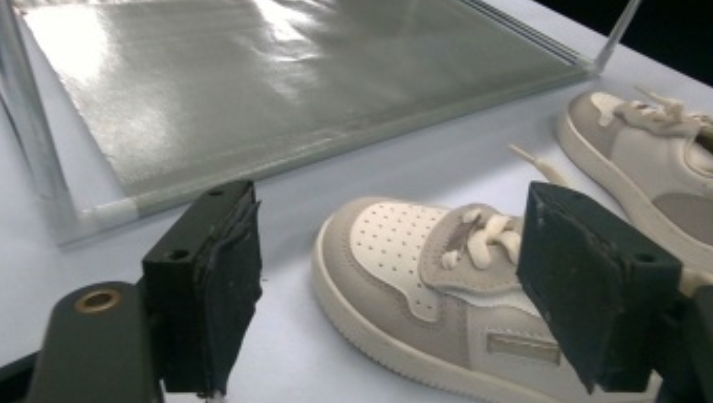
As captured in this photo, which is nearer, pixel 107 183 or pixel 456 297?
pixel 456 297

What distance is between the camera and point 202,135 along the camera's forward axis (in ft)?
0.895

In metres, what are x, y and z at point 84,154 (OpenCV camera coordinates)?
(-0.144, -0.025, 0.244)

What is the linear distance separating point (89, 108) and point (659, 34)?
0.728 meters

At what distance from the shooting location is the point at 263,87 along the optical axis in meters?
0.323

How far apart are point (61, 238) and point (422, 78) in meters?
0.282

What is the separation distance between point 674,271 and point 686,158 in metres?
0.246

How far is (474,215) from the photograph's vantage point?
186mm

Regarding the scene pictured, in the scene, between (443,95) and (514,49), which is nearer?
(443,95)

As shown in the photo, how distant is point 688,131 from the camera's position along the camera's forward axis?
0.892ft

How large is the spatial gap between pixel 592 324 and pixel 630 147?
261 mm

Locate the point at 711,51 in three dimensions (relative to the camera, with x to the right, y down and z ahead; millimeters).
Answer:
(482, -203, 615)

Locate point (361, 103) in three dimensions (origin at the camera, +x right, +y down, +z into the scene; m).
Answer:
(0.004, -0.070, 0.332)

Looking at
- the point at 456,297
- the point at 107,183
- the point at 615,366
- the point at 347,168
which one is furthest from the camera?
the point at 347,168

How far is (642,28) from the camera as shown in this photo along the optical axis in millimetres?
665

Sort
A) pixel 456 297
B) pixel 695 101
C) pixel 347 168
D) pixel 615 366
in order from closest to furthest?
1. pixel 615 366
2. pixel 456 297
3. pixel 347 168
4. pixel 695 101

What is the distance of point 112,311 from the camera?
6.8 cm

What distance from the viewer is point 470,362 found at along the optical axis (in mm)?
168

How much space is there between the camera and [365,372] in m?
0.183

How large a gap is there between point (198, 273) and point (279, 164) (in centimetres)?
19.3

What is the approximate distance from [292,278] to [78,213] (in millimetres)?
101

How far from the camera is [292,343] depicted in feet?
0.614
